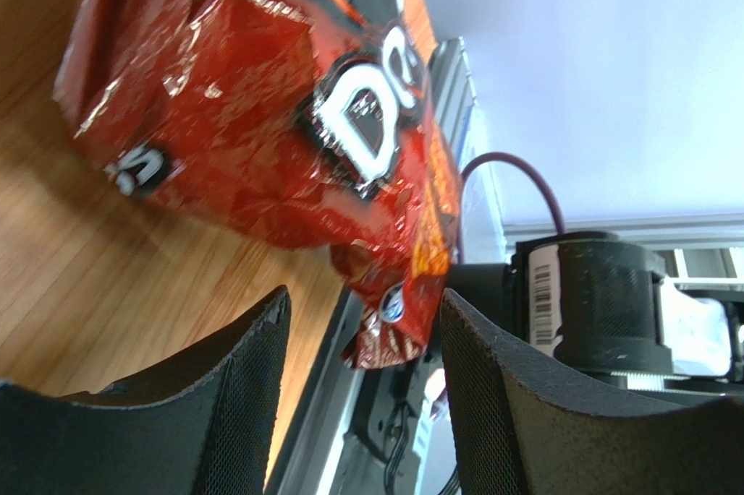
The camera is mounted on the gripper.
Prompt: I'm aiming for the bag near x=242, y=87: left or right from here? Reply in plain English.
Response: That's left.

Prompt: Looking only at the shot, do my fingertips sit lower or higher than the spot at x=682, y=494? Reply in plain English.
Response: The fingertips are higher in the shot.

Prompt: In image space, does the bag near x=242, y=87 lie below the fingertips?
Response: No.

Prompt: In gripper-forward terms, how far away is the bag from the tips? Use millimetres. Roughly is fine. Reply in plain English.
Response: I'd say 10 mm.

